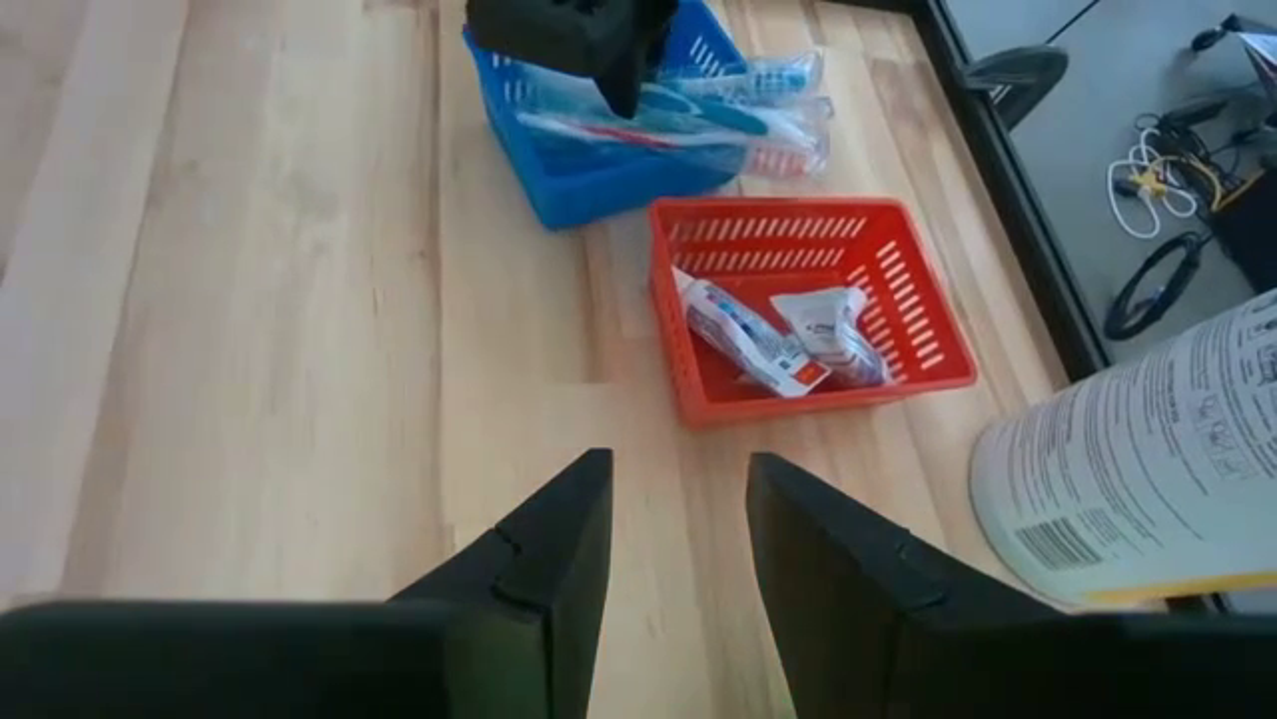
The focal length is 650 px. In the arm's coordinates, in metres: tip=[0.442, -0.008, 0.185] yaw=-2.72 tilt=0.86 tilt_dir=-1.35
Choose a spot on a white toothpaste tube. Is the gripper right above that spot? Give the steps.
White toothpaste tube: at (823, 312)
Where the gripper would land: (553, 611)
Offset right in the picture ≈ 0.112 m
Offset up in the picture ≈ 0.128 m
Picture right, in the arm's axes = (cos(yaw), sin(yaw)) = (cos(-2.72), sin(-2.72)) = (-0.912, -0.409)
Picture up, in the arm's axes = (-sin(yaw), cos(yaw)) = (0.409, -0.912)
Move = offset right × picture right + offset up × picture up = 0.112 × (-0.912, -0.409) + 0.128 × (0.409, -0.912) = (-0.050, -0.163) m
Target = tip + move = (0.442, -0.008) + (-0.050, -0.163) = (0.392, -0.171) m
Length of the move = √((-0.050)² + (-0.163)²) = 0.170 m
Lined up (within 0.02 m)? 0.170 ≥ 0.02, so no
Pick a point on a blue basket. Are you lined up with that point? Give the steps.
Blue basket: at (587, 182)
Where the gripper would land: (553, 611)
Offset right in the picture ≈ -0.001 m
Offset up in the picture ≈ 0.196 m
Picture right, in the arm's axes = (cos(yaw), sin(yaw)) = (cos(-2.72), sin(-2.72)) = (-0.912, -0.409)
Picture up, in the arm's axes = (-sin(yaw), cos(yaw)) = (0.409, -0.912)
Move = offset right × picture right + offset up × picture up = -0.001 × (-0.912, -0.409) + 0.196 × (0.409, -0.912) = (0.081, -0.178) m
Target = tip + move = (0.442, -0.008) + (0.081, -0.178) = (0.523, -0.186) m
Length of the move = √(0.081² + (-0.178)²) = 0.196 m
Lined up (within 0.02 m)? 0.196 ≥ 0.02, so no
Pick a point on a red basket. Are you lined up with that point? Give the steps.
Red basket: at (773, 248)
Where the gripper would land: (553, 611)
Offset right in the picture ≈ 0.109 m
Offset up in the picture ≈ 0.191 m
Picture right, in the arm's axes = (cos(yaw), sin(yaw)) = (cos(-2.72), sin(-2.72)) = (-0.912, -0.409)
Picture up, in the arm's axes = (-sin(yaw), cos(yaw)) = (0.409, -0.912)
Move = offset right × picture right + offset up × picture up = 0.109 × (-0.912, -0.409) + 0.191 × (0.409, -0.912) = (-0.021, -0.219) m
Target = tip + move = (0.442, -0.008) + (-0.021, -0.219) = (0.421, -0.227) m
Length of the move = √((-0.021)² + (-0.219)²) = 0.220 m
Lined up (within 0.02 m)? 0.220 ≥ 0.02, so no
